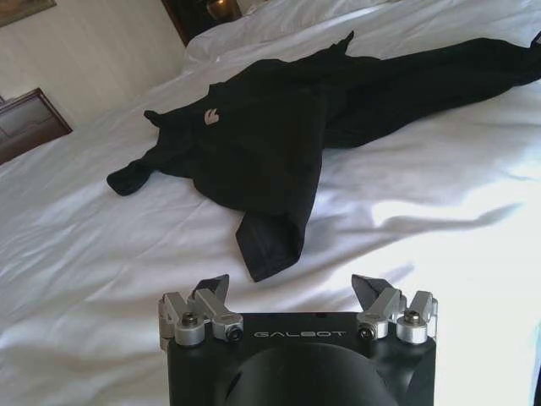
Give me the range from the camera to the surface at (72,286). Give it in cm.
35.7 centimeters
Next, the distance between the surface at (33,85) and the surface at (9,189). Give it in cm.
256.5 centimeters
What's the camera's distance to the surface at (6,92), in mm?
2839 millimeters
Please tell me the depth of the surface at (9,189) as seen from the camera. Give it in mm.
1014 millimeters
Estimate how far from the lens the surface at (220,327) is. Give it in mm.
129 millimeters
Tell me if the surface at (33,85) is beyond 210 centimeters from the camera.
yes
